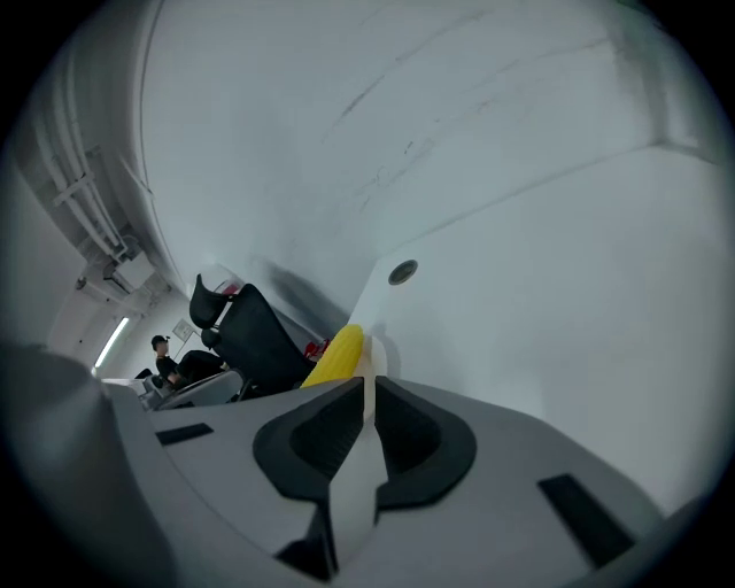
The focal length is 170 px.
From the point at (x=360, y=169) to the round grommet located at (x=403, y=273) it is 250 millimeters.
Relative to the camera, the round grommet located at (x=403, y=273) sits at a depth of 347 millimeters.
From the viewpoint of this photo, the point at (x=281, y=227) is 541 millimeters away.
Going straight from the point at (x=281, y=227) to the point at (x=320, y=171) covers 268 millimeters.
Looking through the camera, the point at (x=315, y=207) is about 443 millimeters away.
